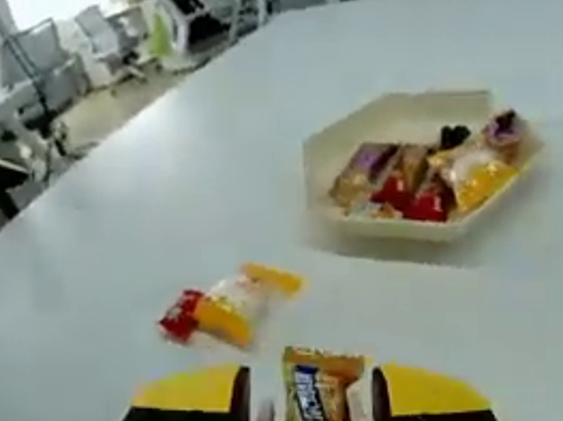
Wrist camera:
- distance from camera to the point at [260, 197]: 43.1 centimetres
- the point at [467, 263] observed depth: 28.4 centimetres
- the point at [110, 210] camera range: 51.3 centimetres
- the point at [110, 210] ↔ the point at [260, 197] distance: 20.1 centimetres
- the point at [142, 308] / the point at [168, 157] distance: 27.6 centimetres
